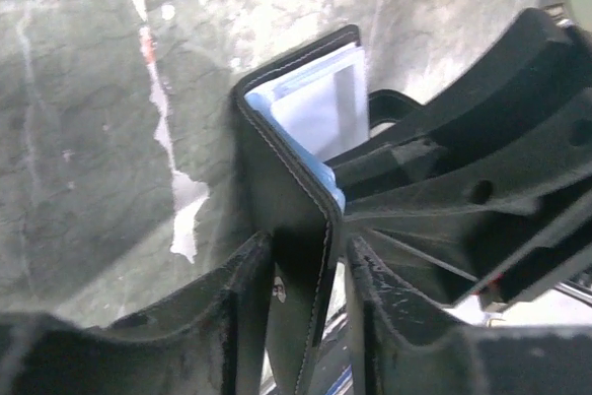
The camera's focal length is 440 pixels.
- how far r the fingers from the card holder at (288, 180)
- 2cm
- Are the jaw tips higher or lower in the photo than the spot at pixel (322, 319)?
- higher
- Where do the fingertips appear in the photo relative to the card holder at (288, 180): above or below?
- below
